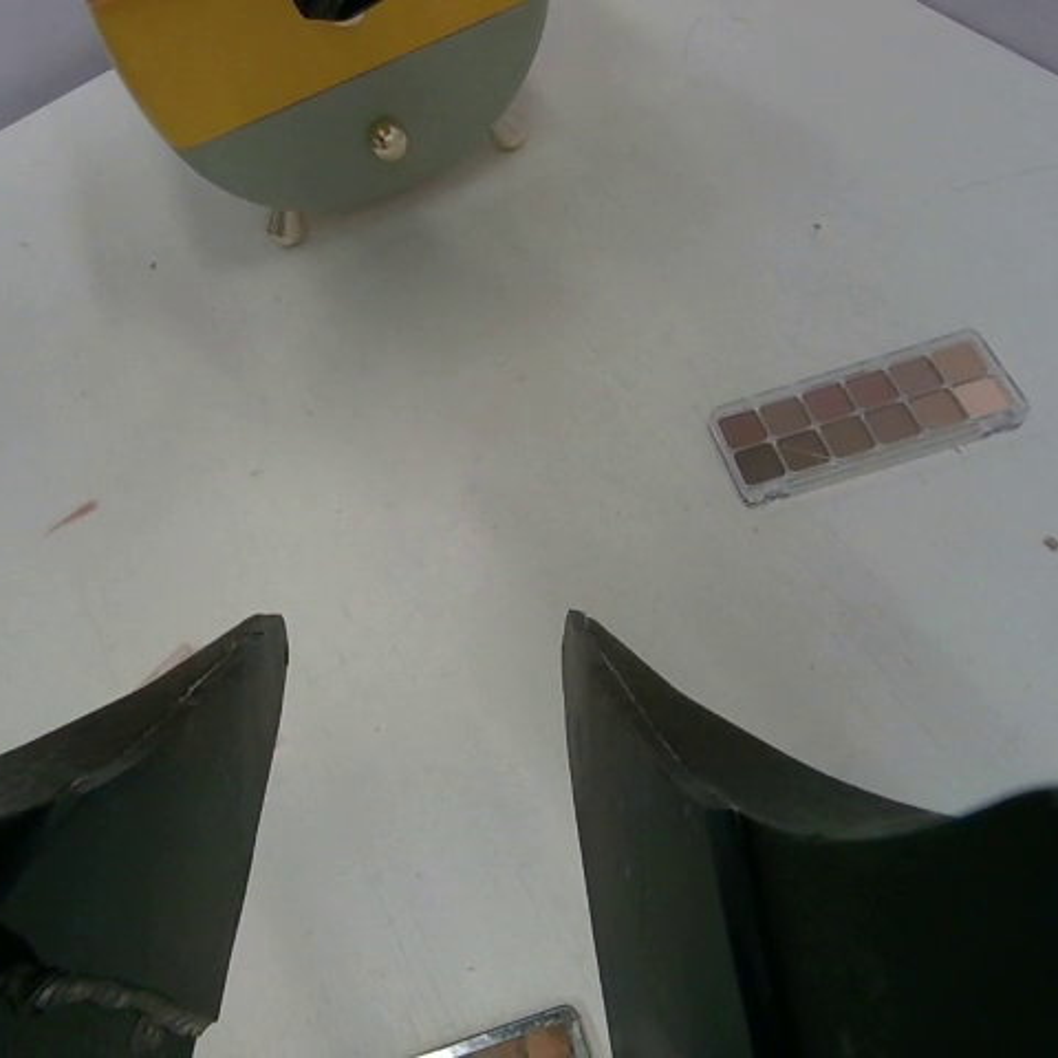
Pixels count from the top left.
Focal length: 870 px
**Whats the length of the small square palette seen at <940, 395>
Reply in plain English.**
It measures roughly 134mm.

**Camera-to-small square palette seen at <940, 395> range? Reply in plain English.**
396mm, roughly.

